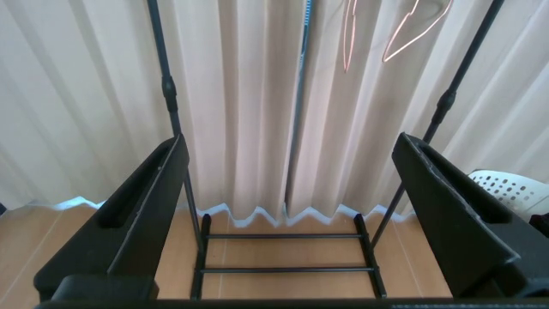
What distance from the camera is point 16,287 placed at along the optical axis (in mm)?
1180

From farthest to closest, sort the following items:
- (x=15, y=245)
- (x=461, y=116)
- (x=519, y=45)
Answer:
1. (x=15, y=245)
2. (x=461, y=116)
3. (x=519, y=45)

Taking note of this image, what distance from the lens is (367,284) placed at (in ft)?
3.947

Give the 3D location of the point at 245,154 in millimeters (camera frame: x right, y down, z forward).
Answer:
(-99, -2, 1138)

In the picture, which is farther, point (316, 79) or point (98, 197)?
point (98, 197)

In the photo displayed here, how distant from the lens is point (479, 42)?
645mm

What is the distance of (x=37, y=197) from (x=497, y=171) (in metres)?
2.238

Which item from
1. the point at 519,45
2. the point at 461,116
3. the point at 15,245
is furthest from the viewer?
the point at 15,245

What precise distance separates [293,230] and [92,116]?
100.1cm

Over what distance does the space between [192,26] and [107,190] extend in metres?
0.980

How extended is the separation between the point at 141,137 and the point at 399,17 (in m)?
0.971

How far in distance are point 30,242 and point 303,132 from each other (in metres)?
1.384

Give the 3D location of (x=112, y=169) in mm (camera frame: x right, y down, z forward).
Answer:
(-714, 69, 1279)

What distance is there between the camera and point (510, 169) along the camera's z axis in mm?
1264

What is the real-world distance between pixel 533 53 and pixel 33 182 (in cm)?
207.3

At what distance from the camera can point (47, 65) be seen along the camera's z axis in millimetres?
927

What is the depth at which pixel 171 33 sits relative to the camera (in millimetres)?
816

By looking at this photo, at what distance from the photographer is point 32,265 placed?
4.099 ft

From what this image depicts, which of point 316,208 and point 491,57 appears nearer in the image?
point 491,57

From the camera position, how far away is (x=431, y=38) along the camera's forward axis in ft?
2.706

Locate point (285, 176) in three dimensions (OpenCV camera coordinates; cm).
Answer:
(6.3, 9.3, 120.8)

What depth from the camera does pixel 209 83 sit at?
0.947 metres

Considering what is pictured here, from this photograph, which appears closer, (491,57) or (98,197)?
(491,57)
